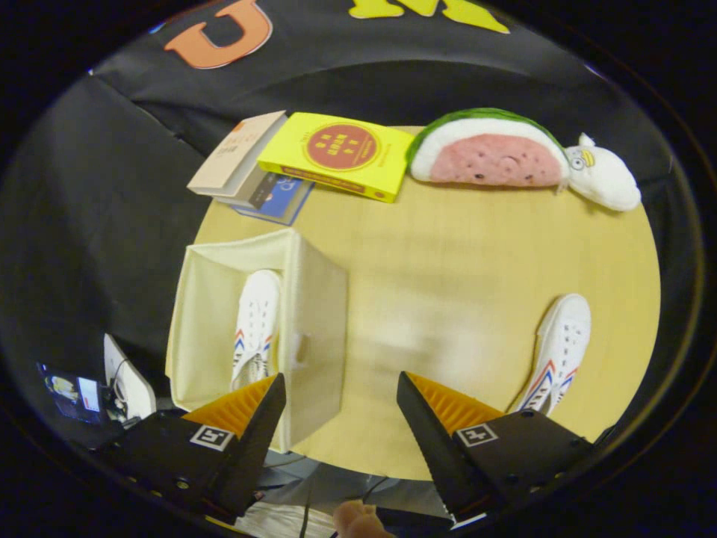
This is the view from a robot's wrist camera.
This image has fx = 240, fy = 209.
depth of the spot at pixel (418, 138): 33 cm.
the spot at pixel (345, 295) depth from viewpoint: 35 cm.
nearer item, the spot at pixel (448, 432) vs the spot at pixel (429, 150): The spot at pixel (448, 432).
